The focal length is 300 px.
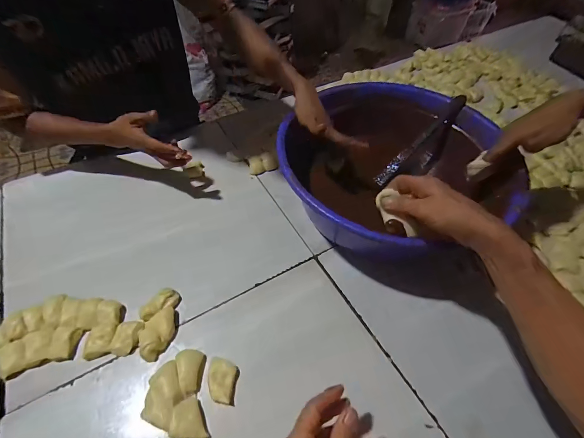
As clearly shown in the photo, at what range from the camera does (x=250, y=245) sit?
0.798 meters

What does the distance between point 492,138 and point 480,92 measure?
459 mm

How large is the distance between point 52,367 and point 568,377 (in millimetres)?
637

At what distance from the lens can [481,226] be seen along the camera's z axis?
329mm

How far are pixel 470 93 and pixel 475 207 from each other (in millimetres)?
708

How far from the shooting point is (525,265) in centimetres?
30.5

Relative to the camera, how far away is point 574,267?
0.539 m

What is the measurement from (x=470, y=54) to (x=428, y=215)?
0.955 metres

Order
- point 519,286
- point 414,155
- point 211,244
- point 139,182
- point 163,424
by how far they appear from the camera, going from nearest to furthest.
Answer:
point 519,286 < point 163,424 < point 414,155 < point 139,182 < point 211,244

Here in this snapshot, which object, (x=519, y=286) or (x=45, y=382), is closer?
(x=519, y=286)

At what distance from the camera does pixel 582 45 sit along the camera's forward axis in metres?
0.939

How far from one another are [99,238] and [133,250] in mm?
69

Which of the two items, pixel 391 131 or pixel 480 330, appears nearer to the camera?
pixel 480 330

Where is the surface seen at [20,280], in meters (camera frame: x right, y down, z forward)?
(-0.480, 0.109, 0.532)

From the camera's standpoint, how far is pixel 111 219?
0.638m

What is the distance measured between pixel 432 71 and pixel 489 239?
33.08 inches

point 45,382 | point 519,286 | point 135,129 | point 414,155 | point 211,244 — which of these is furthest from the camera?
point 211,244

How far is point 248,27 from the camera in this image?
0.587 metres

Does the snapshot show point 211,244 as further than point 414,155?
Yes

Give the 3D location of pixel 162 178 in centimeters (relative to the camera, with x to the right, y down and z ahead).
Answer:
(-33.4, -10.5, 77.6)

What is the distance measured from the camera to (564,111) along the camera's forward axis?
43.3cm

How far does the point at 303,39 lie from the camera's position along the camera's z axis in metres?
1.892

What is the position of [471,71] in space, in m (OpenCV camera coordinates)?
(0.567, -0.467, 0.953)
